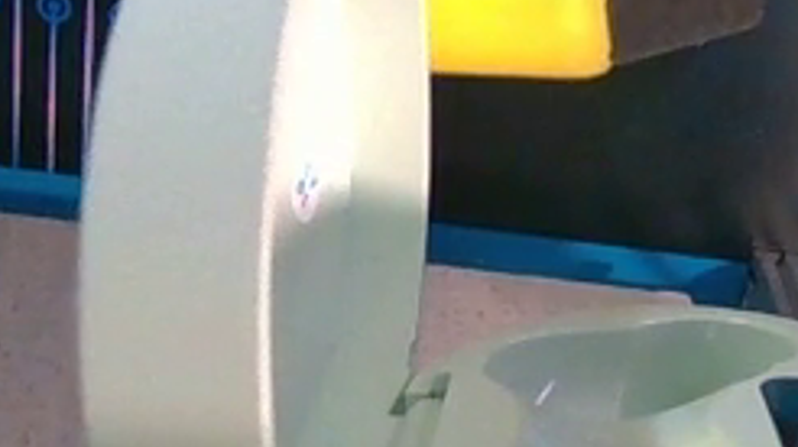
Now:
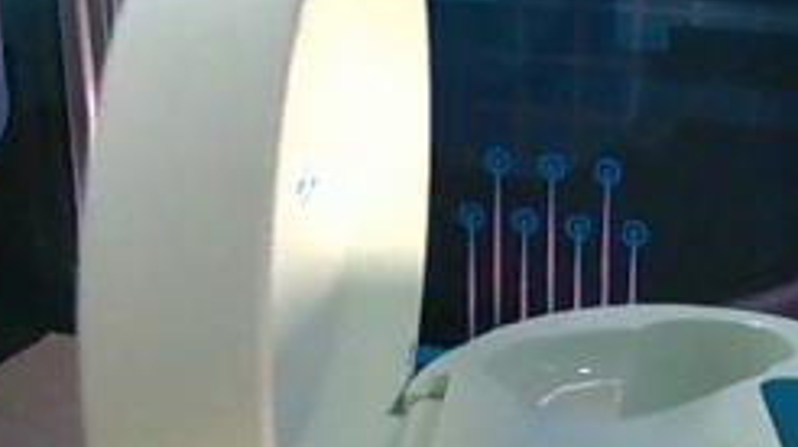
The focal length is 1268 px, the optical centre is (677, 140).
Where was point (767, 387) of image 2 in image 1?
on the gripper
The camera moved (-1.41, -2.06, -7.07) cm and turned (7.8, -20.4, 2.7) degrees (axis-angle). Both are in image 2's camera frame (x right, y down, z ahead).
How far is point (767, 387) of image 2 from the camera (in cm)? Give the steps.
Same point in image 1: it moves with the camera, so can't triangulate
Depth by eye: about 8.9 cm
